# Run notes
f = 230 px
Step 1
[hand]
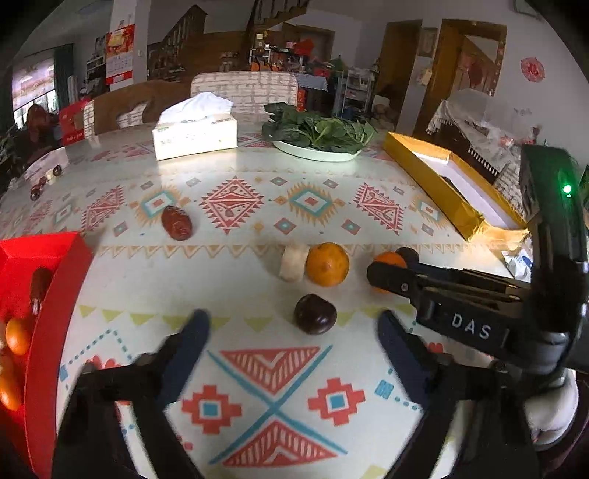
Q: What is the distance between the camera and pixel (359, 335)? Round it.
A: 15 centimeters
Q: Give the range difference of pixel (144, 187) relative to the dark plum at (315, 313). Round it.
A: 11 centimeters
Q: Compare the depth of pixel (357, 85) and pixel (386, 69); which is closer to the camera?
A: pixel (386, 69)
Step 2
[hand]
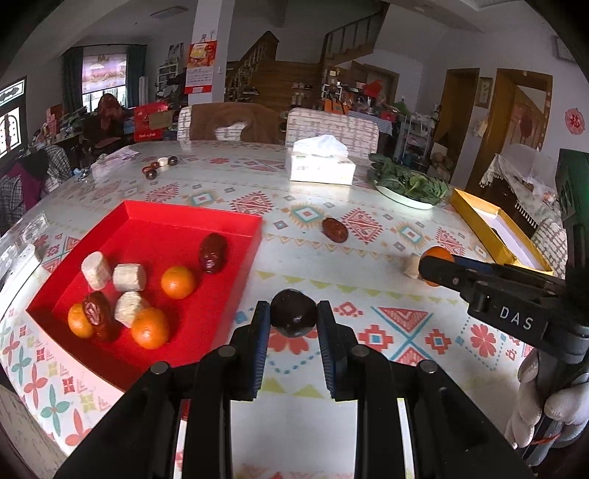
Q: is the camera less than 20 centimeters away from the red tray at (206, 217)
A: no
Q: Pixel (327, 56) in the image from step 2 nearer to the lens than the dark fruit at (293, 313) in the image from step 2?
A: no
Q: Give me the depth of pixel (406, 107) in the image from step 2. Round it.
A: 360 centimeters
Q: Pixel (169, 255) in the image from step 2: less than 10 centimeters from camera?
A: no
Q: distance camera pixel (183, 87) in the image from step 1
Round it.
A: 61 centimeters
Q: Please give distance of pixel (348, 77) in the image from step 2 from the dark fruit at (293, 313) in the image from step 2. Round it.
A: 354 centimeters
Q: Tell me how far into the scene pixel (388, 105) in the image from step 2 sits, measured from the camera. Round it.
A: 228 centimeters
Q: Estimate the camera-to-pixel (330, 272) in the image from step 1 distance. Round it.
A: 16 centimeters
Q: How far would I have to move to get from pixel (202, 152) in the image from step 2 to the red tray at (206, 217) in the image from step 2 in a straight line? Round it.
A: 41 centimeters
